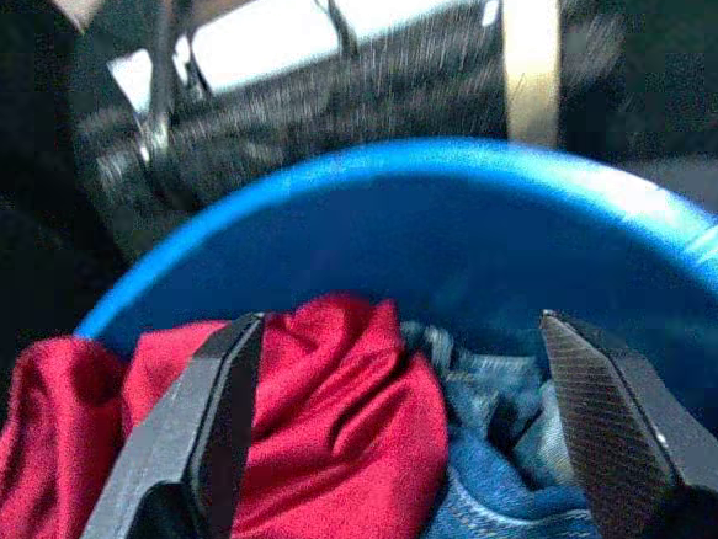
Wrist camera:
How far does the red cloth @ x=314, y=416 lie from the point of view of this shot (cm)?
Looks like 18.0 centimeters.
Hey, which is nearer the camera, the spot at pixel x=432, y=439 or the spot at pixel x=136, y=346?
the spot at pixel x=432, y=439
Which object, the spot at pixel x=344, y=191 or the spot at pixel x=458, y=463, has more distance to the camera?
That's the spot at pixel x=344, y=191.
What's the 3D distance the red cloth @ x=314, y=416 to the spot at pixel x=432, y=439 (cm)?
Best guess: 4.2 centimeters.
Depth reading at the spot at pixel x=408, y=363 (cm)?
20.6 centimeters from the camera.
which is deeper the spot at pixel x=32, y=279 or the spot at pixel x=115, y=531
The spot at pixel x=32, y=279 is further.
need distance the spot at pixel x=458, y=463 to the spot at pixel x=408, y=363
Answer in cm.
About 4.7 centimeters.
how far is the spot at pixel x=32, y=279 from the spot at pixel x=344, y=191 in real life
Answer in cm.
Around 33.6 centimeters, point to point.
